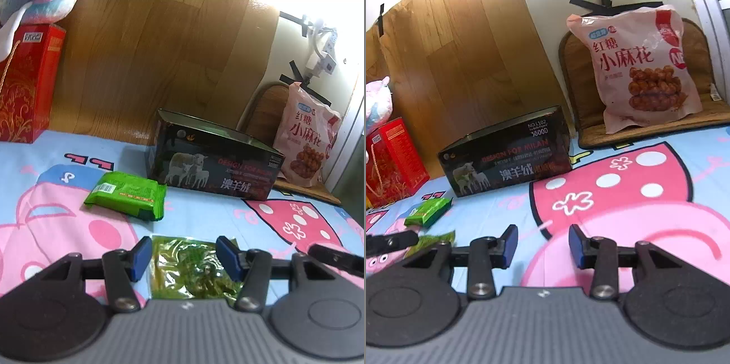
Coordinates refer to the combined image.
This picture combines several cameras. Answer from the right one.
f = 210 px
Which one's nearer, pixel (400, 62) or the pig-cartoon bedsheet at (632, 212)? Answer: pig-cartoon bedsheet at (632, 212)
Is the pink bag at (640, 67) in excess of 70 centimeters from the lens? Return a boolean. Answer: False
